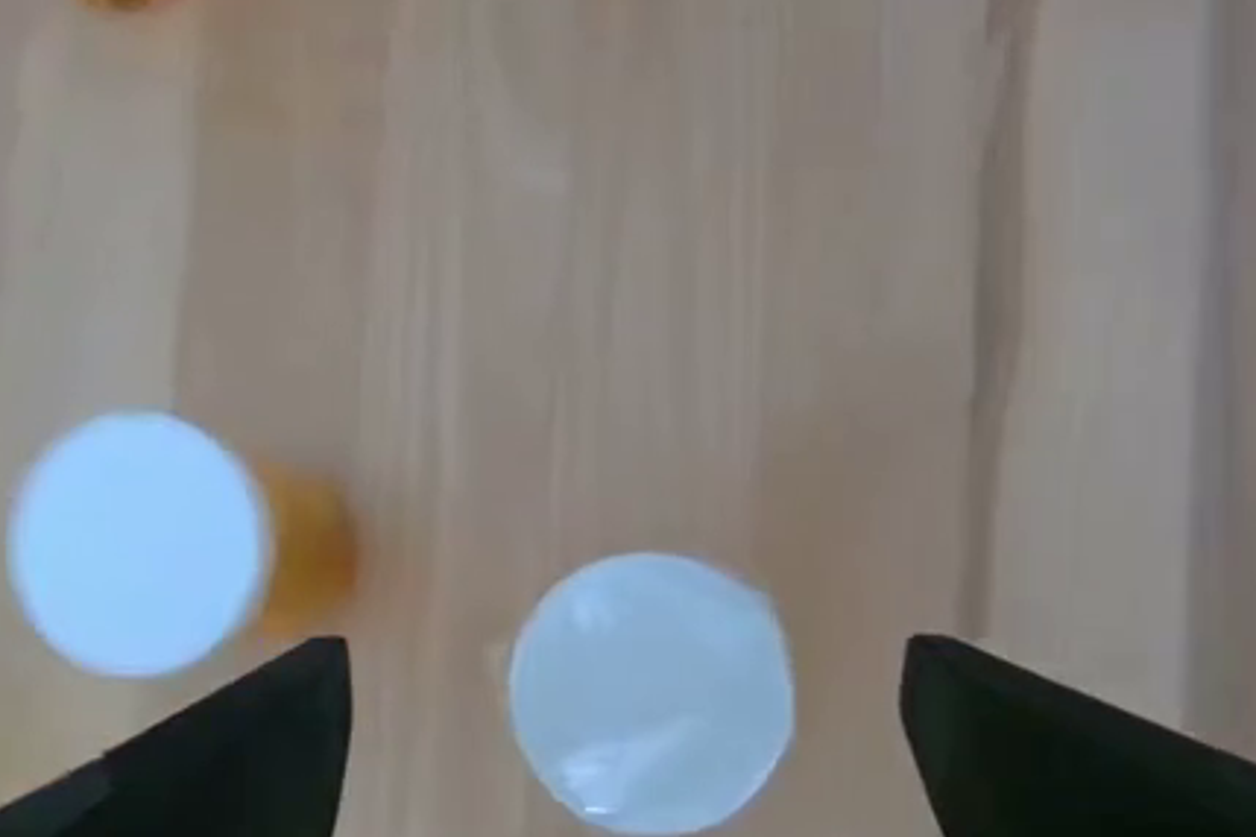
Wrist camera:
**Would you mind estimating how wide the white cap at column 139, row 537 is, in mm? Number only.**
45

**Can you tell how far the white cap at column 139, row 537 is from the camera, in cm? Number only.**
16.0

